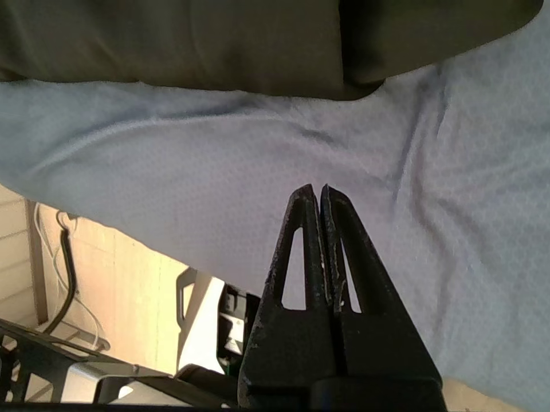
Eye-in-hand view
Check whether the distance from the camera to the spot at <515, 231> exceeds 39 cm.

no

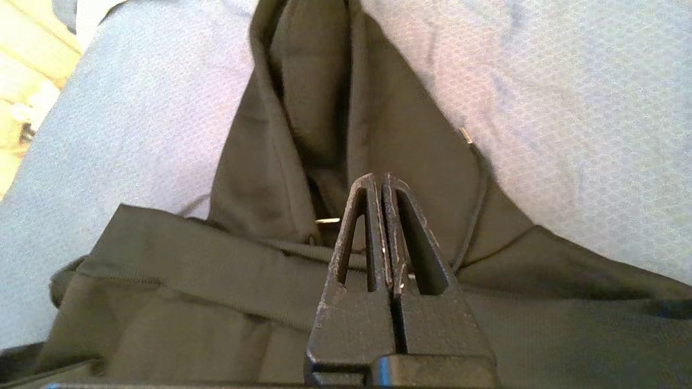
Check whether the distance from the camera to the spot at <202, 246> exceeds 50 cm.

no

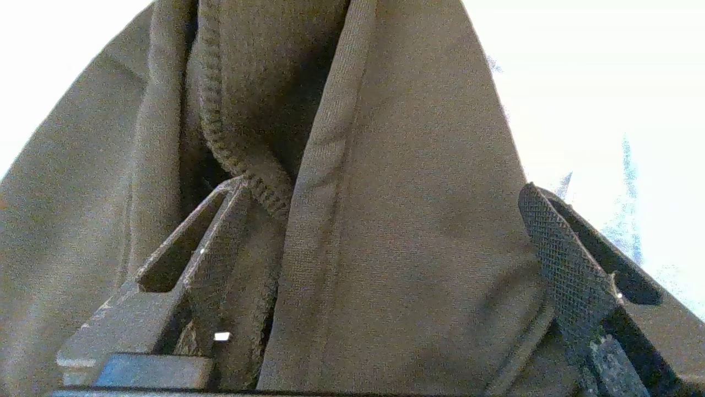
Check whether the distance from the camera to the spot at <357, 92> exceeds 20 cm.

no

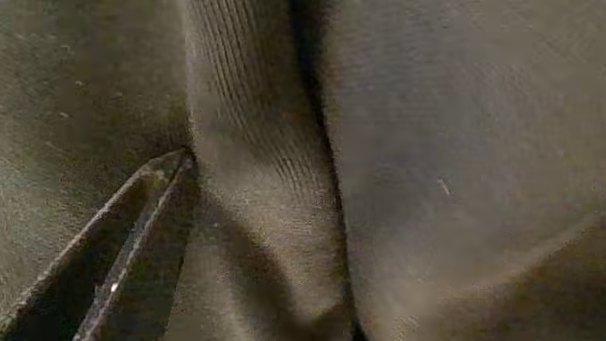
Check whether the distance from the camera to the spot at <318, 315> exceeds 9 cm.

yes

